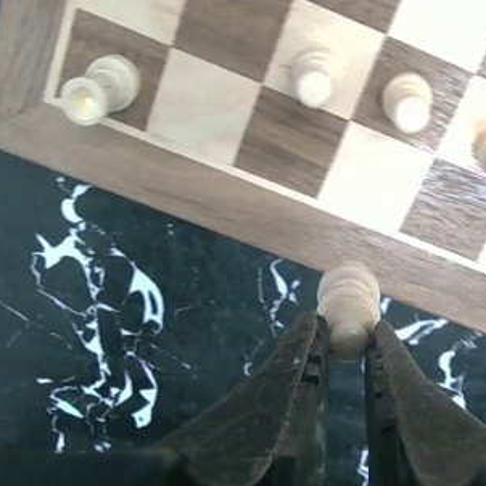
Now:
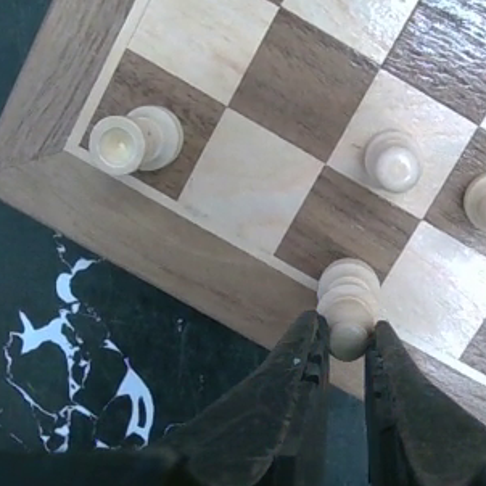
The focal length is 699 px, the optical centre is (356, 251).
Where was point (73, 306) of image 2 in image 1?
[80, 225]
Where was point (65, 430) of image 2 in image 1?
[94, 324]
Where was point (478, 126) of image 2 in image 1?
[386, 35]
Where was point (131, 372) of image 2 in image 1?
[138, 272]
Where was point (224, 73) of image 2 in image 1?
[163, 18]
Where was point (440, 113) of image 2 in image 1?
[352, 28]
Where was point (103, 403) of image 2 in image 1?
[121, 299]
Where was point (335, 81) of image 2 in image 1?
[258, 12]
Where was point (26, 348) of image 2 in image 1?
[49, 263]
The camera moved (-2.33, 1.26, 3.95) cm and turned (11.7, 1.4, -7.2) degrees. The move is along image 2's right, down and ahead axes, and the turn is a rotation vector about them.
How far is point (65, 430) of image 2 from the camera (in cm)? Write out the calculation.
Match in image 1: (94, 324)
Lens distortion: small
With the camera's turn undone = (94, 324) rotated by (-11.7, -1.4, 7.2) degrees = (47, 438)
Shift in x = 47 − 65 = -18 px
Pixels from centre = 47 − 356 = -309 px
Depth = (focal length × move right − pixels from centre × move ahead) / shift = (699 × (-2.33) − (-309) × 3.95) / (-18) = (-1628.67 − (-1220.55)) / (-18) = -408.12 / (-18) = 22.7 cm
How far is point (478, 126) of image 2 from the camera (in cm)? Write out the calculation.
Match in image 1: (386, 35)
Lens distortion: small
With the camera's turn undone = (386, 35) rotated by (-11.7, -1.4, 7.2) degrees = (385, 188)
Shift in x = 385 − 478 = -93 px
Pixels from centre = 385 − 356 = 29 px
Depth = (focal length × move right − pixels from centre × move ahead) / shift = (699 × (-2.33) − 29 × 3.95) / (-93) = (-1628.67 − 114.55) / (-93) = -1743.22 / (-93) = 18.7 cm
